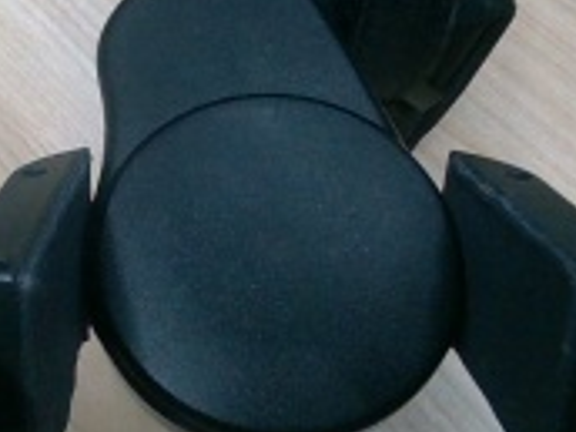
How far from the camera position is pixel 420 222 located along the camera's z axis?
94mm

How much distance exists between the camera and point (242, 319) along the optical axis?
8.6 centimetres

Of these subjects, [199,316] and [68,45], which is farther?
[68,45]

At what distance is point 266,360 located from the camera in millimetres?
85

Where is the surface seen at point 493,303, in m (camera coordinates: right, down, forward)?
(0.024, 0.010, 0.090)

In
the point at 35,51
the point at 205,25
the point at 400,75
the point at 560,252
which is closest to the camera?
the point at 560,252

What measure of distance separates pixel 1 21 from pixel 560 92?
0.574ft

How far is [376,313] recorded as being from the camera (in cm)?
8.9

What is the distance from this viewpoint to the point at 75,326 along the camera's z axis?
0.086 meters

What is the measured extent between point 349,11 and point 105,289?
9.3 centimetres

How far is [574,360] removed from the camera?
7.7cm

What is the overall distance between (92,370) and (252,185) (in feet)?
0.304

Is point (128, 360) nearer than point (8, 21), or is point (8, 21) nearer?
point (128, 360)

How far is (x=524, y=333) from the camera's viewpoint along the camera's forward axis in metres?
0.084

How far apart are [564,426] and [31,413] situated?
54 millimetres

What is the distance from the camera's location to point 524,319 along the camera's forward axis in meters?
0.084

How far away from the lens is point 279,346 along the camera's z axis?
0.280 ft

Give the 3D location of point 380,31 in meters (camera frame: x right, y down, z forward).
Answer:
(0.019, -0.039, 0.155)

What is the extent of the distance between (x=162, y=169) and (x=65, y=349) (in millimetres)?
25

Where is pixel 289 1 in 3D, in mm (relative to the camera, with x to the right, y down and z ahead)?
(0, -37, 123)

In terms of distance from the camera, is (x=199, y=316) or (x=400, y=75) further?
(x=400, y=75)

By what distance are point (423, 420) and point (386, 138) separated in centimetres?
10.2

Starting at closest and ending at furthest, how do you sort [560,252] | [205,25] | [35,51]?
1. [560,252]
2. [205,25]
3. [35,51]
